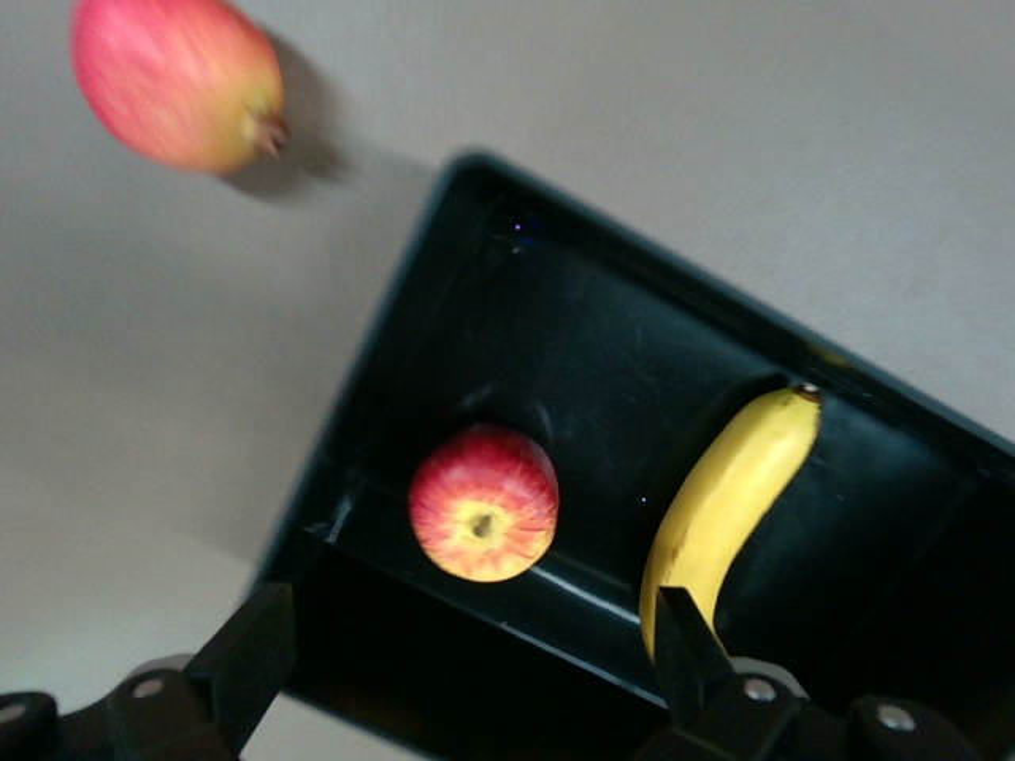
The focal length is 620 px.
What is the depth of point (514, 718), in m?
0.324
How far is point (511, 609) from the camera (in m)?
0.368
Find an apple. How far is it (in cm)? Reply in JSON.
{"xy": [484, 501], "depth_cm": 27.2}
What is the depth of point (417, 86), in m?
0.291
